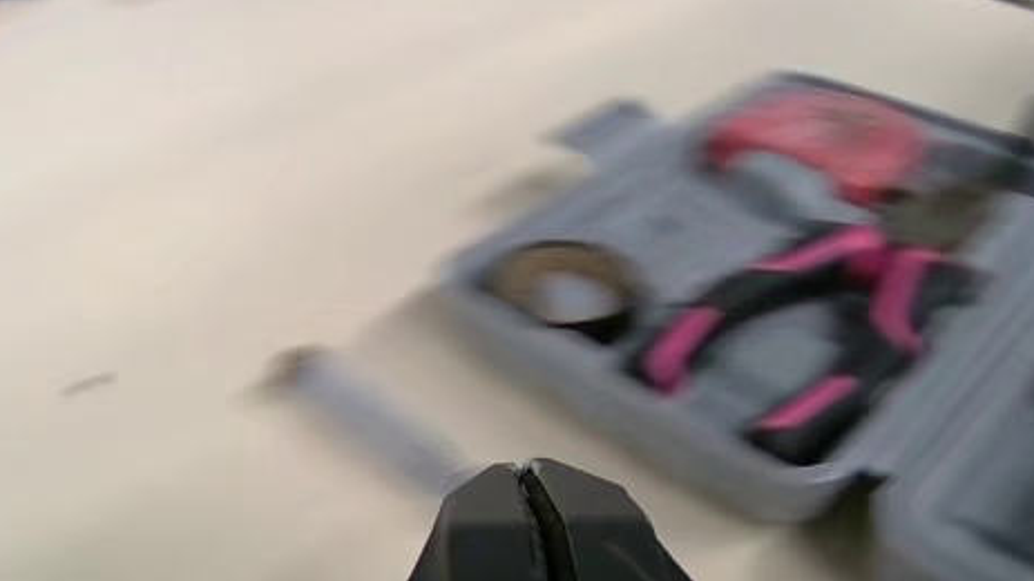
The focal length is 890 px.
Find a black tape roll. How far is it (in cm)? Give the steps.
Location: (517, 275)
Edges: (497, 261), (639, 308)
Size in pixels = √((639 − 497)² + (308 − 261)²) = 150 px
Physical size ≈ 4.6 cm
Distance = focal length × physical size ÷ size in pixels = 890 × 4.6 ÷ 150 = 27.3 cm
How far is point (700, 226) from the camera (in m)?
0.289
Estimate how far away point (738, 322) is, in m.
0.245
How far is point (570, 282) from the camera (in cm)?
26.5
